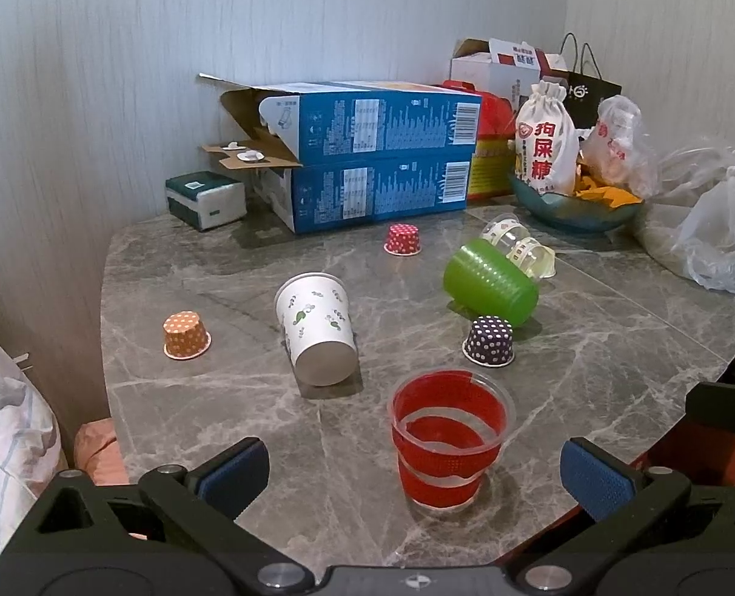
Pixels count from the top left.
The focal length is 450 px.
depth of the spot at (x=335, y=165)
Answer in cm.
61.4 centimetres
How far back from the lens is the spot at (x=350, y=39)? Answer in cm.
77.8 centimetres
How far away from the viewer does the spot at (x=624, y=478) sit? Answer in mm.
89 millimetres
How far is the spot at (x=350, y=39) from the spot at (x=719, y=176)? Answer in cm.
73.3 centimetres
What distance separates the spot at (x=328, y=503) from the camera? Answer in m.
0.275 metres
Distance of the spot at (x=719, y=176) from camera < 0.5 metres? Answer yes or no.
no
